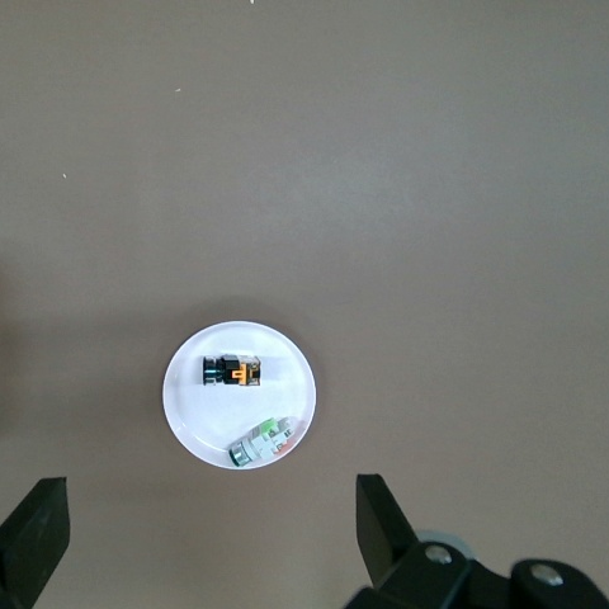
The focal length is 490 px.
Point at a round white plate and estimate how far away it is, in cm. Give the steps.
Pixel: (213, 415)
Edges: (163, 395), (315, 395)
Size in the image = 315 - 163 = 152 px
Real size: about 18.5 cm
Depth = focal length * real size / size in the image = 490 * 18.5 / 152 = 59.6 cm
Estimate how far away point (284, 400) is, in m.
0.605
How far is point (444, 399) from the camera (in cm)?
60.3
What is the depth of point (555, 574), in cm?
9.4
